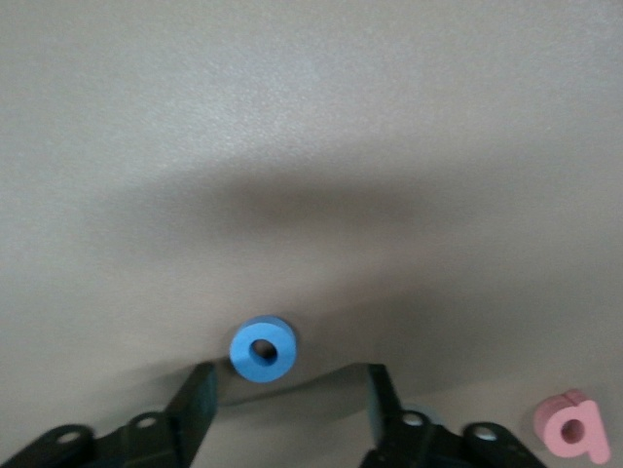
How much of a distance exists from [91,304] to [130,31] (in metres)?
0.10

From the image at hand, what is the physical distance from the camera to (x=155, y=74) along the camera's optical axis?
132mm

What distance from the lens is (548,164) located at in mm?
145

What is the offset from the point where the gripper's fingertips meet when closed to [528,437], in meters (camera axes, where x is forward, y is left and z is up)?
(0.002, -0.105, -0.026)

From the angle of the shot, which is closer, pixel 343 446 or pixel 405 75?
pixel 405 75

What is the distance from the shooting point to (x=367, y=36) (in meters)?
0.13

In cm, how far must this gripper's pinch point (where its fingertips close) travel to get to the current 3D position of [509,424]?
9.8

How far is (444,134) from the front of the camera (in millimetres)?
140

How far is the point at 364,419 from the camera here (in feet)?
0.53

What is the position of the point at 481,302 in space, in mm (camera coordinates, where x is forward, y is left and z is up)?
(154, -68, -26)

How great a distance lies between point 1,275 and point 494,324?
195 millimetres

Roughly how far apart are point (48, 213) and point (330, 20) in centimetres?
12.4

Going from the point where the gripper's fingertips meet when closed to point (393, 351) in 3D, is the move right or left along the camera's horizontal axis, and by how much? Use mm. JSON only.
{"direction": "right", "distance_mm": 43}

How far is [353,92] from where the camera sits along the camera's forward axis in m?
0.14

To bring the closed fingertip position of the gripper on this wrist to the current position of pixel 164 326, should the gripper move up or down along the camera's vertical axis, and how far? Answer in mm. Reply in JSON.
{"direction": "up", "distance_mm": 28}

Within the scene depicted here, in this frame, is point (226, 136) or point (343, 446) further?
point (343, 446)

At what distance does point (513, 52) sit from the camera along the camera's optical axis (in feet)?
0.45

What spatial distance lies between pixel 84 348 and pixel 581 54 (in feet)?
0.72

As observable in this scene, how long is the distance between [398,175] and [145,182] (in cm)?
9.4

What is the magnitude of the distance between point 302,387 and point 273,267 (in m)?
0.05

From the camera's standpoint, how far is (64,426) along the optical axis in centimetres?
10.6

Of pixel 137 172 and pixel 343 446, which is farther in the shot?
pixel 343 446

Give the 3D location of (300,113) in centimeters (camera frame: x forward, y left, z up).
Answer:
(13.7, 0.5, 4.5)

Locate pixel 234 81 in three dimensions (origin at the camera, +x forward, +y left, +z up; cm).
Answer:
(13.3, 2.9, 5.6)

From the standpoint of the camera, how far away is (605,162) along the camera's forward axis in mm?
146
